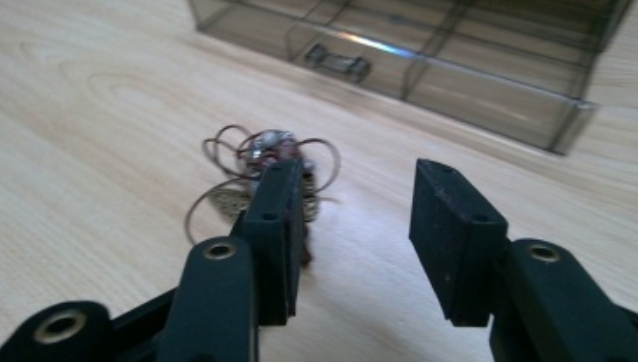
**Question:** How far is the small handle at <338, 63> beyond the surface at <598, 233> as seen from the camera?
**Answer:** 2.0 inches

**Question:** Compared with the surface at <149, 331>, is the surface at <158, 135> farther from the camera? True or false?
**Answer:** True

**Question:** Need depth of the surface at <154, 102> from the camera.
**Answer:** 8.2 inches

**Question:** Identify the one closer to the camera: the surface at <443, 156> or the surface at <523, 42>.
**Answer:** The surface at <443, 156>

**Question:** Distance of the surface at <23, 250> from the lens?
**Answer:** 6.2 inches

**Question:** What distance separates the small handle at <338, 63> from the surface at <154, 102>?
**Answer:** 4.0 inches

